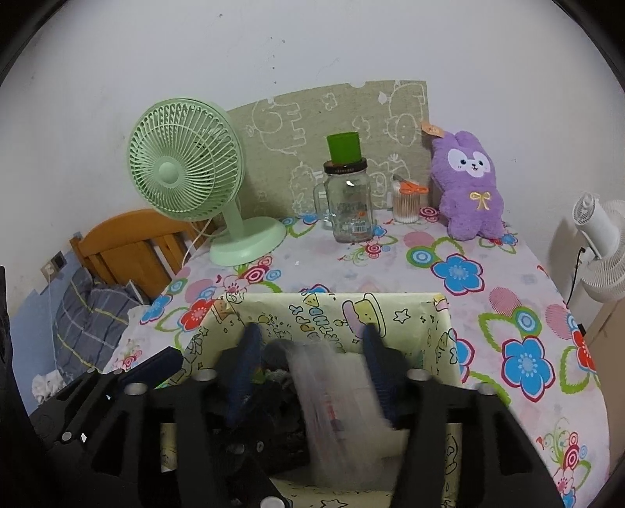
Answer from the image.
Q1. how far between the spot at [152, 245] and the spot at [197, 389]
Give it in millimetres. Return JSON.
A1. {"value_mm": 818}

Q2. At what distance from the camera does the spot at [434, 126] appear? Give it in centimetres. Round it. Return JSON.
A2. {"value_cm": 38}

